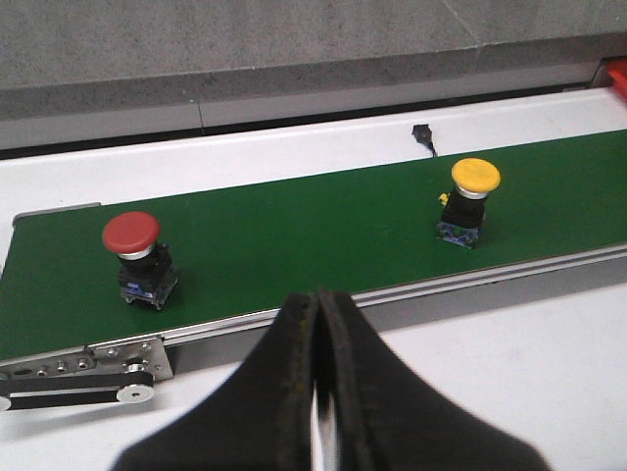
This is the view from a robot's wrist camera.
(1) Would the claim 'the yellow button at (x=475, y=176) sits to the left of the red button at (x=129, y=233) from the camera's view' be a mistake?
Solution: Yes
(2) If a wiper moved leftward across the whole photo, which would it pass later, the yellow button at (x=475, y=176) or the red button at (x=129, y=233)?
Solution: The red button
